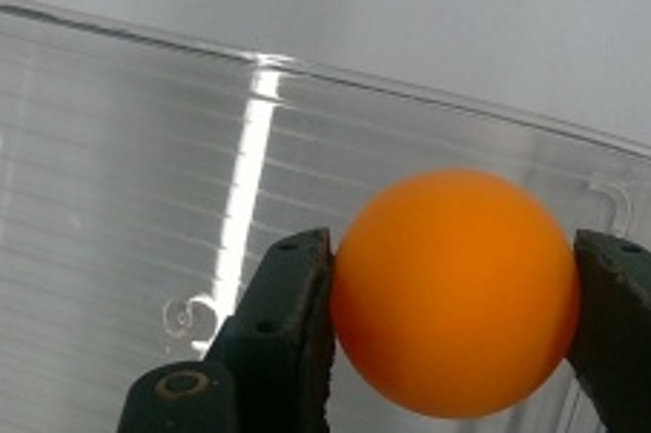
Tell me the width of the orange ball at (454, 291) in the real world. (in centimetres)
Answer: about 3.4 cm
What's the depth of the orange ball at (454, 291) in this frame? (in centimetres)
Answer: about 7.8 cm
